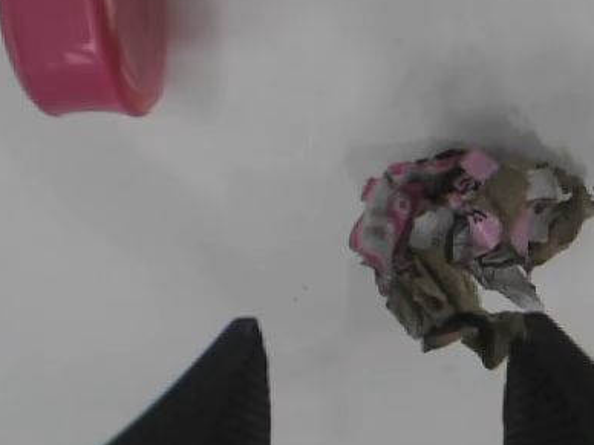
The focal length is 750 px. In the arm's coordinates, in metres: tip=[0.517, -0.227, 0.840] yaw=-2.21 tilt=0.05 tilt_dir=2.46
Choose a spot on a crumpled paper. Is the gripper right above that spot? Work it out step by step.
Crumpled paper: at (467, 242)
Spot straight below the gripper: (380, 238)
Gap right in the image ≈ 0.019 m
Gap up in the image ≈ -0.006 m
Image right, in the arm's axes = (cos(yaw), sin(yaw)) = (cos(-2.21), sin(-2.21)) = (-0.597, -0.803)
Image up, in the arm's axes = (-sin(yaw), cos(yaw)) = (0.803, -0.597)
Move = gap right · image right + gap up · image up = 0.019 · (-0.597, -0.803) + (-0.006) · (0.803, -0.597) = (-0.016, -0.012) m
Target = tip + move = (0.517, -0.227) + (-0.016, -0.012) = (0.501, -0.239) m
Length of the move = √((-0.016)² + (-0.012)²) = 0.02000 m
Lined up (within 0.02 m)? 0.02000 ≥ 0.02, so no
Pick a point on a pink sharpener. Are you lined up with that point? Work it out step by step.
Pink sharpener: at (84, 0)
Spot straight below the gripper: (380, 238)
Gap right in the image ≈ -0.046 m
Gap up in the image ≈ 0.049 m
Image right, in the arm's axes = (cos(yaw), sin(yaw)) = (cos(-2.21), sin(-2.21)) = (-0.597, -0.803)
Image up, in the arm's axes = (-sin(yaw), cos(yaw)) = (0.803, -0.597)
Move = gap right · image right + gap up · image up = -0.046 · (-0.597, -0.803) + 0.049 · (0.803, -0.597) = (0.067, 0.008) m
Target = tip + move = (0.517, -0.227) + (0.067, 0.008) = (0.584, -0.219) m
Length of the move = √(0.067² + 0.008²) = 0.067 m
Lined up (within 0.02 m)? 0.067 ≥ 0.02, so no
